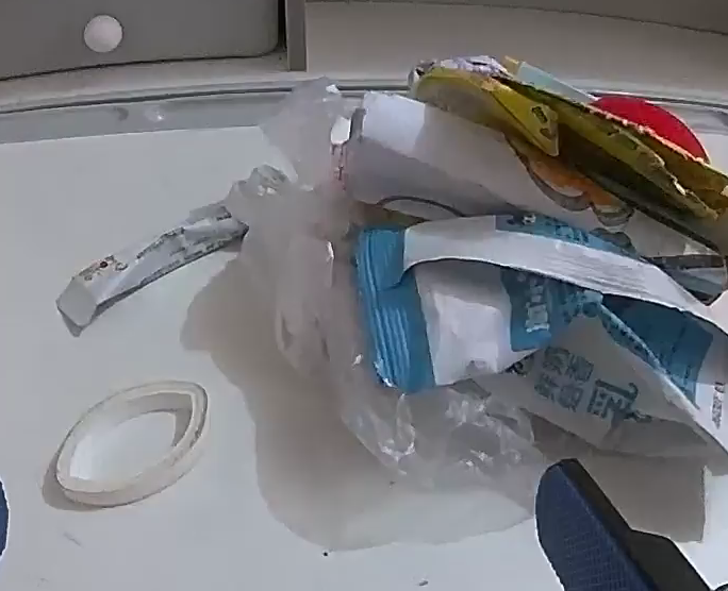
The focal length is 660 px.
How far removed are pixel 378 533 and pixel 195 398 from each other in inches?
3.11

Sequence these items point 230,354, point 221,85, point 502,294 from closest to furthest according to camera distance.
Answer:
point 502,294
point 230,354
point 221,85

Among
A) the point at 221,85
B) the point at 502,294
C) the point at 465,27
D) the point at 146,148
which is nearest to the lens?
the point at 502,294

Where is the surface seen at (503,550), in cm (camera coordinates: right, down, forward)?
(4.7, 8.1, 19.7)

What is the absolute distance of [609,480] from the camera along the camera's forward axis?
0.710 ft

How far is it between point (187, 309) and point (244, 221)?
0.150 feet

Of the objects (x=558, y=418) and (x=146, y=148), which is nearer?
(x=558, y=418)

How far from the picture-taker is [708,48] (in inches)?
21.03

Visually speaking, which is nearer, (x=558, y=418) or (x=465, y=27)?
(x=558, y=418)

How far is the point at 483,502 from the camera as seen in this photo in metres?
0.21

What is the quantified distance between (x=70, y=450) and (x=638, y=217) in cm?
21.2

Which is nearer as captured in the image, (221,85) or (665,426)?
(665,426)

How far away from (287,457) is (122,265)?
0.373 ft

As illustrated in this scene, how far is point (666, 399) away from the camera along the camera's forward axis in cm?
18.7

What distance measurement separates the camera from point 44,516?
0.19 meters

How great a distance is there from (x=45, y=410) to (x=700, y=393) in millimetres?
232

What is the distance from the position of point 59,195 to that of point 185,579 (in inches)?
8.57

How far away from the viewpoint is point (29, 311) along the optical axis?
252 millimetres

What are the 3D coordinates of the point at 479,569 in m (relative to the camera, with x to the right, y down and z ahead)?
(0.038, 0.086, 0.192)

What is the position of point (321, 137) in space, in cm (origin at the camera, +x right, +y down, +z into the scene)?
(-1.6, -6.4, 26.1)

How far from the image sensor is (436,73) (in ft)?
0.68

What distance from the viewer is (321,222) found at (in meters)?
0.23

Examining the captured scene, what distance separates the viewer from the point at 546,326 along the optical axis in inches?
7.64
